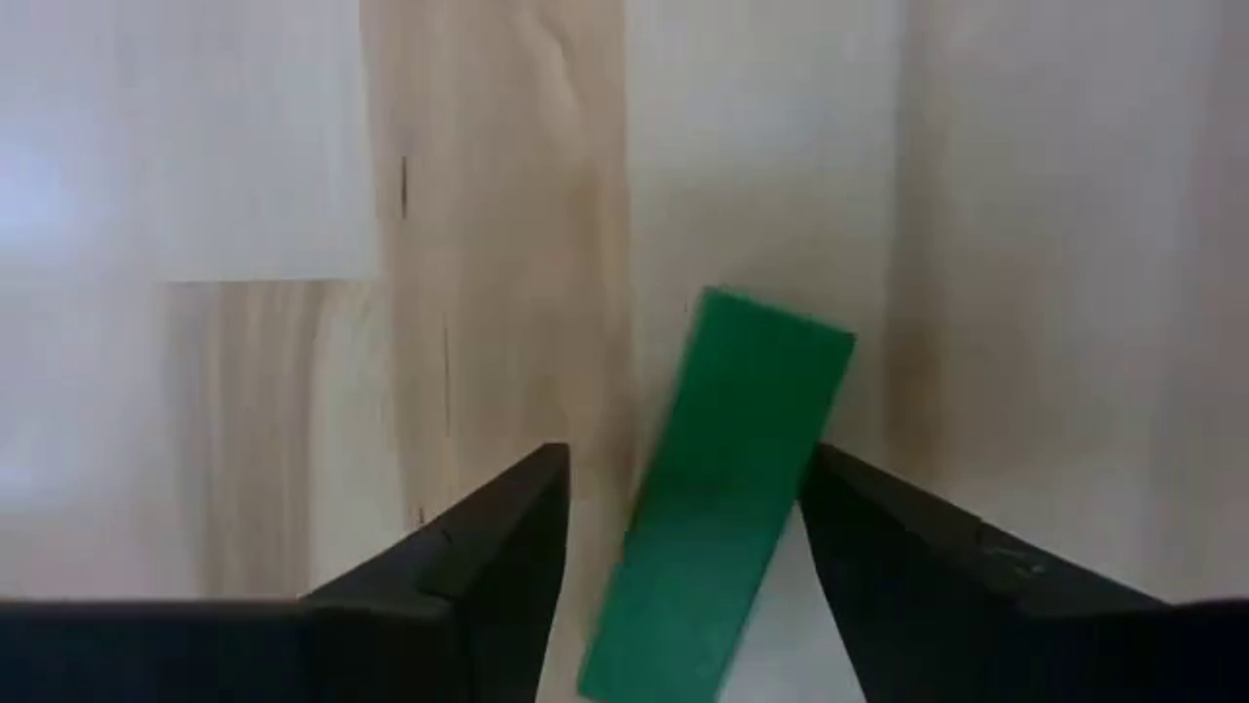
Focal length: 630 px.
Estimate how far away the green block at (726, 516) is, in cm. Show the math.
Actual size ≈ 2.4 cm
Endpoints: (643, 489), (780, 534)
Size in pixels = √((780 - 643)² + (534 - 489)²) = 144 px
Distance from the camera = focal length × actual size / size in pixels = 630 × 2.4 / 144 = 10.5 cm
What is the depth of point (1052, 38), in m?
0.098
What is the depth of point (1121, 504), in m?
0.112
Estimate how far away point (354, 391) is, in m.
0.114
